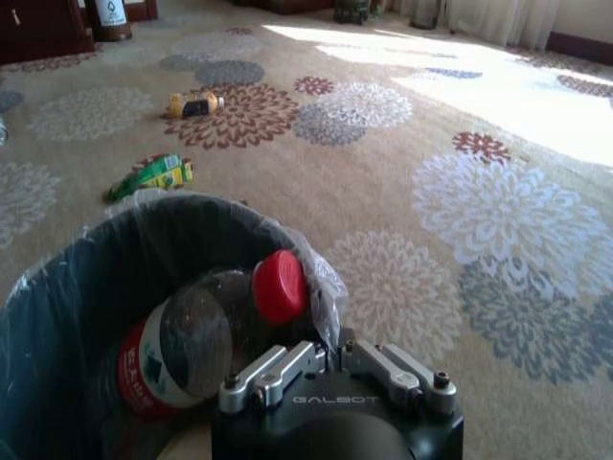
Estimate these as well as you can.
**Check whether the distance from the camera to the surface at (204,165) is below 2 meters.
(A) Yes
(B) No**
A

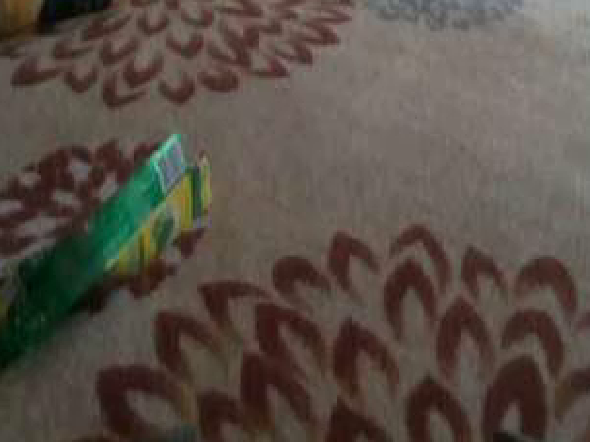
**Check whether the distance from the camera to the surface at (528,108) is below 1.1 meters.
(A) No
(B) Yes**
B

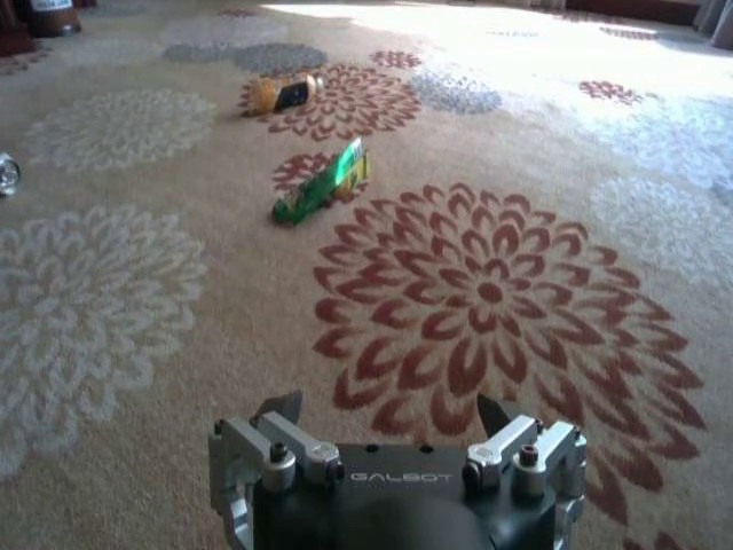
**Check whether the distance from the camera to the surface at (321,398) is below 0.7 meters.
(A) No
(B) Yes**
B

